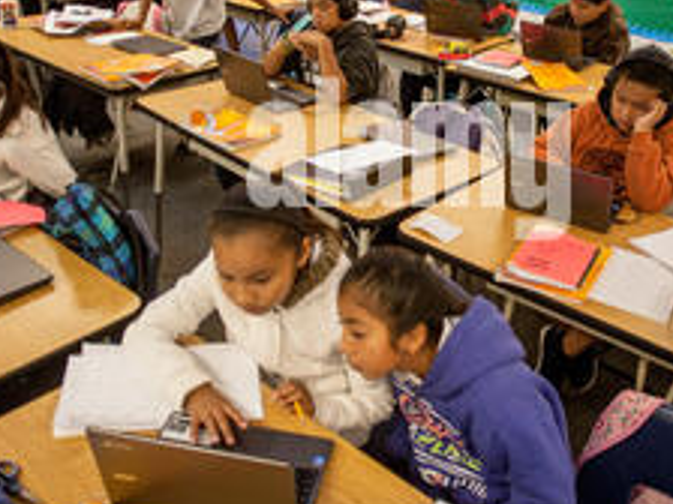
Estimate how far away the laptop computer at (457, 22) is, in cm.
435.2
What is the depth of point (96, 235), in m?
2.004
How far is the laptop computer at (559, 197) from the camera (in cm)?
236.9
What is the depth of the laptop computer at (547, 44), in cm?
399.8
